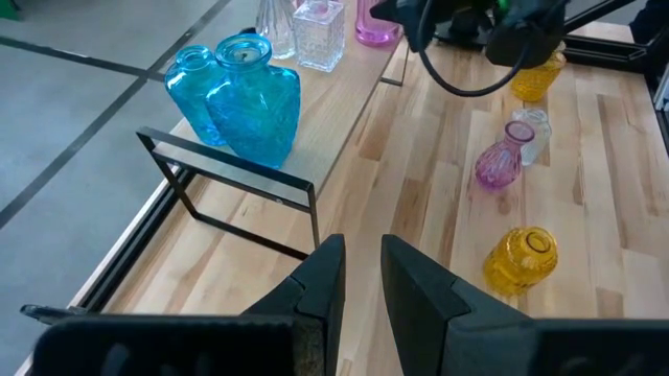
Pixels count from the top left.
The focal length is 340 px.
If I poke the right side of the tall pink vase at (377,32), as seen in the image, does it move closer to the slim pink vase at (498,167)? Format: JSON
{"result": "no"}
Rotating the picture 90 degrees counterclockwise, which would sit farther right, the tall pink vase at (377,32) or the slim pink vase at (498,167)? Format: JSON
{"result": "the slim pink vase"}
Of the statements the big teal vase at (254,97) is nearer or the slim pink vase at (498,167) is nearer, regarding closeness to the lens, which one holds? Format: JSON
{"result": "the big teal vase is nearer"}
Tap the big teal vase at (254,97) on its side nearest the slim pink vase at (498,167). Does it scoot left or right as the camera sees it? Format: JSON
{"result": "left"}
